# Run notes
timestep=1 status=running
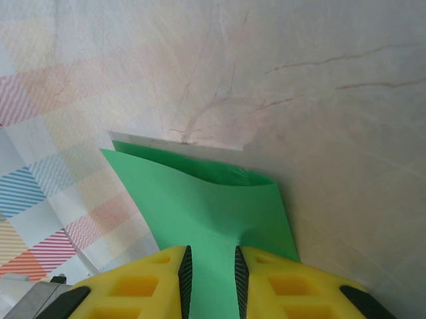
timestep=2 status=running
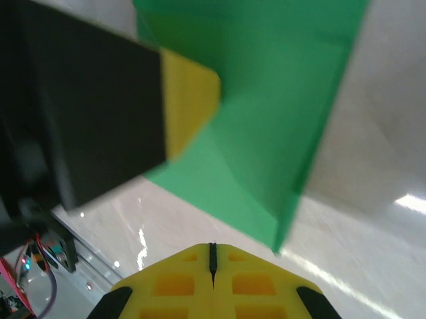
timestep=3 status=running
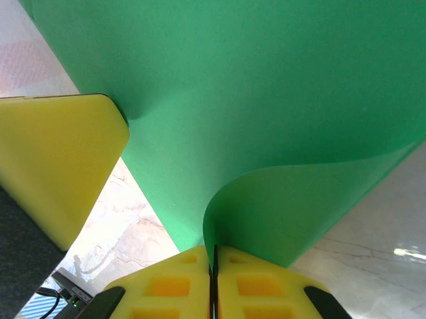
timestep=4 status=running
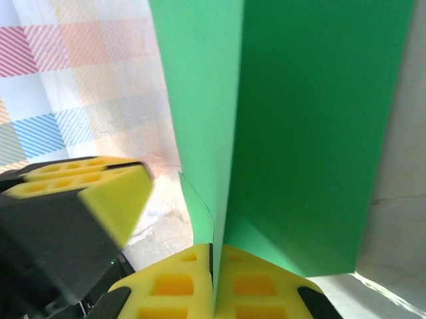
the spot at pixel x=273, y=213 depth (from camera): 80 mm
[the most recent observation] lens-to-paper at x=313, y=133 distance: 63 mm
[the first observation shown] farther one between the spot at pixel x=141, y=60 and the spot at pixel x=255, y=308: the spot at pixel x=141, y=60
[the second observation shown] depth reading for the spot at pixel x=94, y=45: 64 mm
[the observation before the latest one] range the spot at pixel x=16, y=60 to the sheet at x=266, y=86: 116 mm
